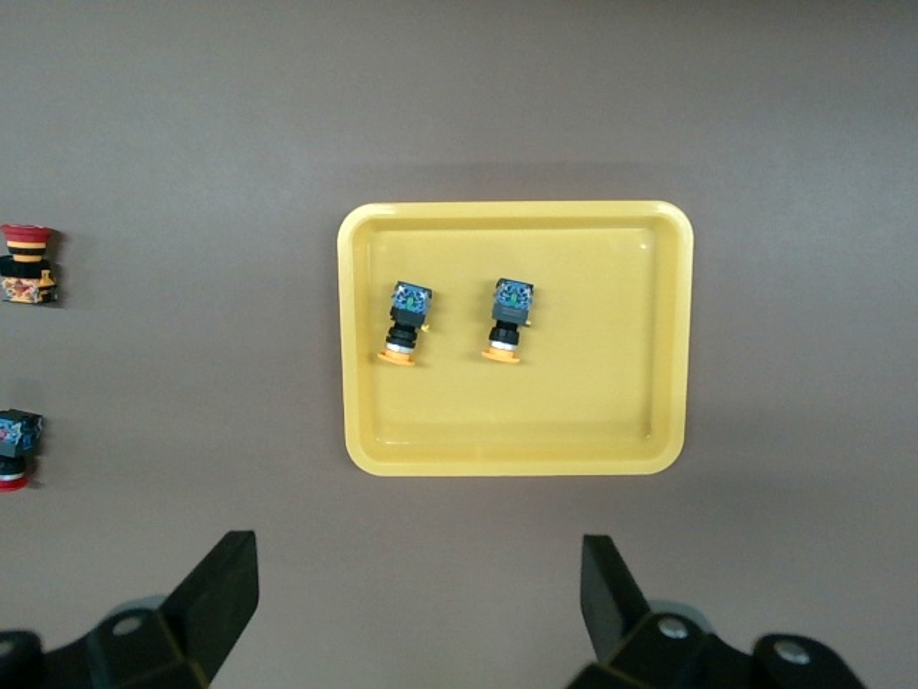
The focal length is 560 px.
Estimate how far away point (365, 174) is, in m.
0.54
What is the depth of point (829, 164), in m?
0.53
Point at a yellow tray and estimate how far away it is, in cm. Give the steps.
Pixel: (591, 402)
Opposite edges: (342, 338), (687, 338)
Span in the image = 687 - 342 = 345 px
True span: about 33.0 cm
Depth = focal length * true span / span in the image = 560 * 33.0 / 345 = 53.6 cm
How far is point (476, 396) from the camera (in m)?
0.57
